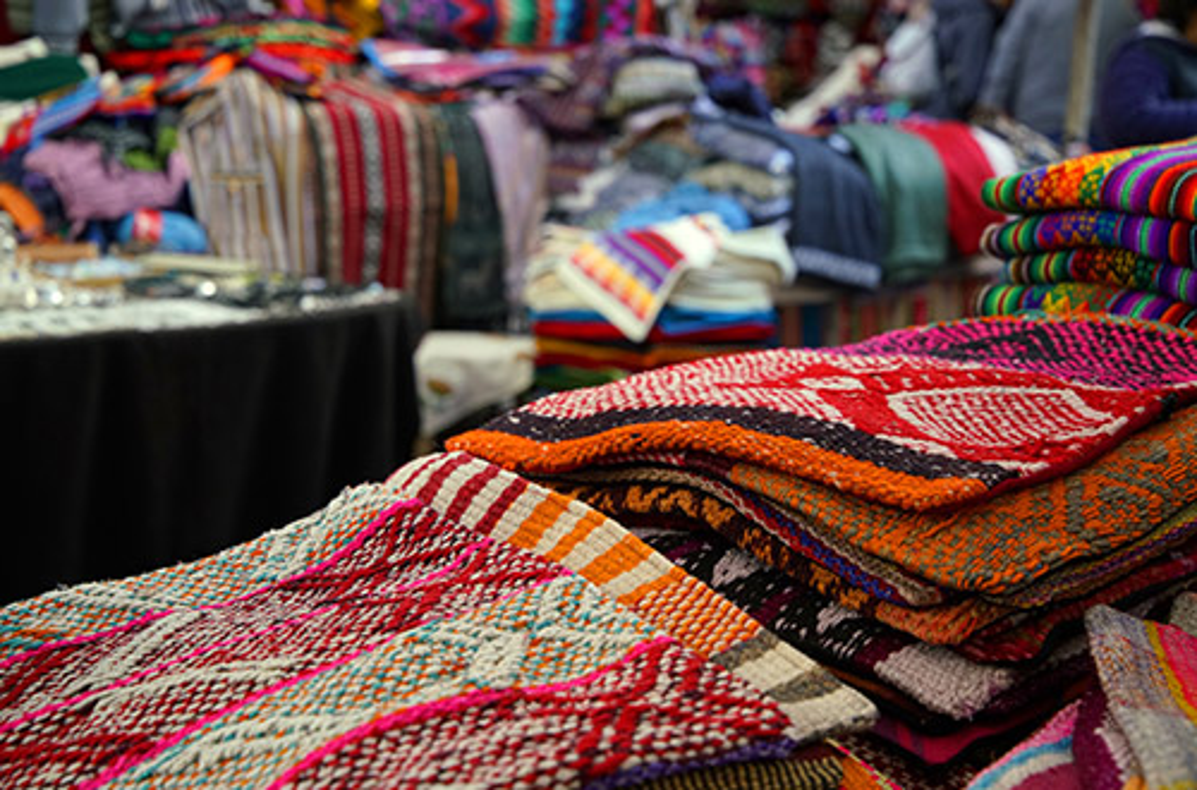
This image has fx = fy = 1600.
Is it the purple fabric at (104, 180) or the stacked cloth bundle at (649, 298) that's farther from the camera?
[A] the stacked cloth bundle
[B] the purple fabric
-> B
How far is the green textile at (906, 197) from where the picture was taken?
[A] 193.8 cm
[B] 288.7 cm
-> B
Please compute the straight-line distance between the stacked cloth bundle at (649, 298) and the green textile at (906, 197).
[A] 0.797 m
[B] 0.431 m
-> A
